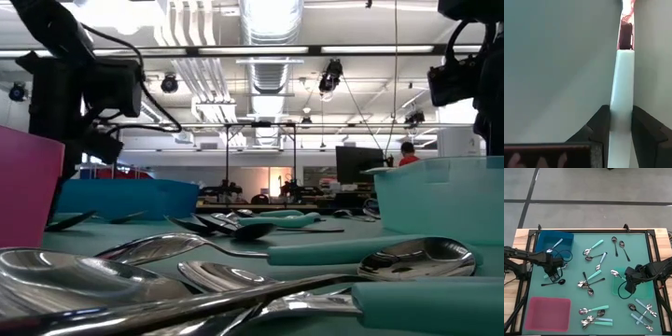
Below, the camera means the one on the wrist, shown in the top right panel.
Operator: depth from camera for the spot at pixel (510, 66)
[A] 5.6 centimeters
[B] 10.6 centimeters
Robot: B
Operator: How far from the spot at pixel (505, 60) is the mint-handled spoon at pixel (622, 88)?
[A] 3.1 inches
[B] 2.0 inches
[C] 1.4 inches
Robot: A
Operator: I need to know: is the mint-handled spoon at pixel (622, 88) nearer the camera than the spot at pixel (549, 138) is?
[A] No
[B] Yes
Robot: B
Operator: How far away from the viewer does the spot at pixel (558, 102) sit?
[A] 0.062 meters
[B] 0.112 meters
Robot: B
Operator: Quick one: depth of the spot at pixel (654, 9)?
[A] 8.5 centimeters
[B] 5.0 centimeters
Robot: A
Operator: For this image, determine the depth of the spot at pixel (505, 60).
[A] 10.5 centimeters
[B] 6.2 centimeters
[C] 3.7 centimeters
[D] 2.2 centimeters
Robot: A
